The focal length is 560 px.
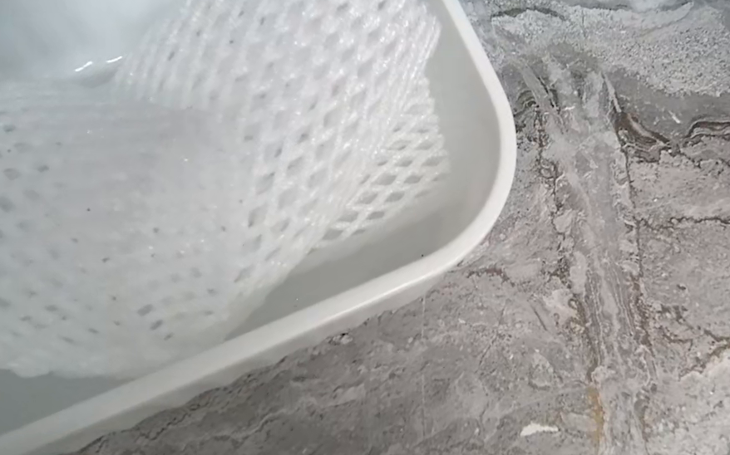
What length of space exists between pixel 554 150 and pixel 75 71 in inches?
7.96

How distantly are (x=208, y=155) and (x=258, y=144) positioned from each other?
0.63 inches

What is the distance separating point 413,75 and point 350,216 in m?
0.05

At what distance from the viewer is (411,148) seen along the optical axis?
206 millimetres

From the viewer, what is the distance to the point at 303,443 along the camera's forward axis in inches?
8.03

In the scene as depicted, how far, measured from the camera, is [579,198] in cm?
23.7

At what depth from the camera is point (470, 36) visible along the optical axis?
0.614 ft

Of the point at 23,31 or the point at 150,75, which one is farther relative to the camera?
the point at 23,31

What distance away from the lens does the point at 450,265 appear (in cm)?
16.1

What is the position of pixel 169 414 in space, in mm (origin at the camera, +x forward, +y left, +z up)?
(210, 64, -61)

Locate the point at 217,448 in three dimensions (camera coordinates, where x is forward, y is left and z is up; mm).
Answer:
(205, 48, -71)

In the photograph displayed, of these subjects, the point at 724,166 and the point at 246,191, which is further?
the point at 724,166

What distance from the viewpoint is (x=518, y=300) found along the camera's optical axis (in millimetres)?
220

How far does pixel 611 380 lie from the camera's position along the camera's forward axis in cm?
20.6

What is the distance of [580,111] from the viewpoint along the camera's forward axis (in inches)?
10.02

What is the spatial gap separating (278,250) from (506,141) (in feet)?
0.26

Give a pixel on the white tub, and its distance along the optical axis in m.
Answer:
(488, 126), 0.178 m

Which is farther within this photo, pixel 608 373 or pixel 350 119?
pixel 608 373
